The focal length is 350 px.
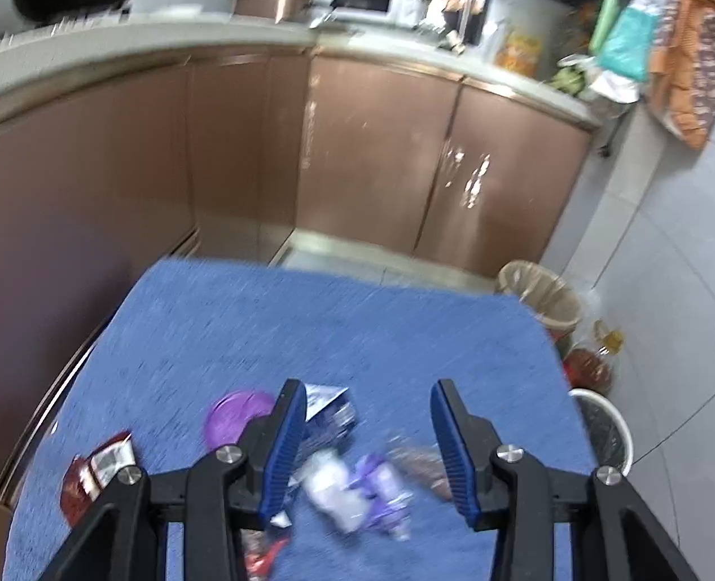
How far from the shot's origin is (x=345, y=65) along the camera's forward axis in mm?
876

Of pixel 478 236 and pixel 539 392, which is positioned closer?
pixel 539 392

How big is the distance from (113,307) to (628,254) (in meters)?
1.211

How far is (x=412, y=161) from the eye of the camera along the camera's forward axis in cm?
102.8

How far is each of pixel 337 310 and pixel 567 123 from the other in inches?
37.27

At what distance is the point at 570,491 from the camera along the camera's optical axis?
0.063 metres

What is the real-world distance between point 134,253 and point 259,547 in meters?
0.423

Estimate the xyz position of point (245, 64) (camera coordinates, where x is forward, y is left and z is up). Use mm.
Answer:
(551, 225, 444)

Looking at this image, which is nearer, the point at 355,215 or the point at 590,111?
the point at 590,111

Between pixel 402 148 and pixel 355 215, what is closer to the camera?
pixel 402 148

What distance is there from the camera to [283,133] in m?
0.882

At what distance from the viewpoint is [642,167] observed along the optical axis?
68.5cm

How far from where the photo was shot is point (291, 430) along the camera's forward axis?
93mm

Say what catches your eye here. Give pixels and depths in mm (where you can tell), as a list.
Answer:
- crumpled white-purple wrapper [358,493]: 238 mm
- red wrapper [95,473]
- silver-purple packet [329,408]: 265 mm
- blue cloth-covered table [374,324]: 415 mm
- white bin [603,434]: 609 mm
- purple lid [236,417]: 270 mm

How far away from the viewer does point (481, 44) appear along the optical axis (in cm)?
115.4

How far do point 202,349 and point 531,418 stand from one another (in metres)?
0.371

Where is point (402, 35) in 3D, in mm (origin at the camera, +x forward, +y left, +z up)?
(1165, -178, 1077)

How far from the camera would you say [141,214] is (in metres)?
0.424
